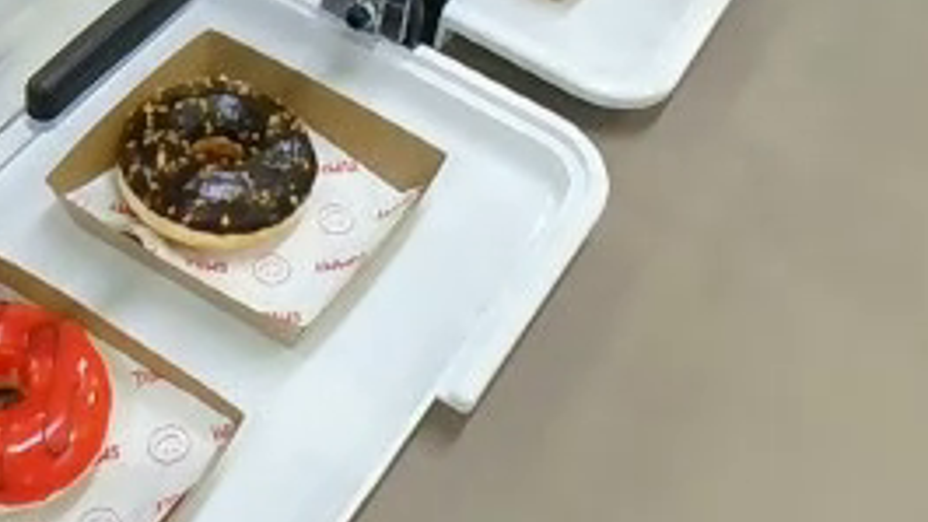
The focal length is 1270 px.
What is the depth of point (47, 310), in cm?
52.0
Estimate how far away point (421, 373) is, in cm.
55.8
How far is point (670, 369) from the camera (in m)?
0.591
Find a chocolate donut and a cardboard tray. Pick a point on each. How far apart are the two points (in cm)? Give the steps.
Chocolate donut: at (218, 166), depth ≈ 57.5 cm
Cardboard tray: at (397, 155), depth ≈ 60.7 cm
Difference across the image ≈ 8.4 cm
Depth difference = 60.7 - 57.5 = 3.2 cm
Total distance = √(difference across the image² + depth difference²) = √(8.4² + 3.2²) = 9.0 cm
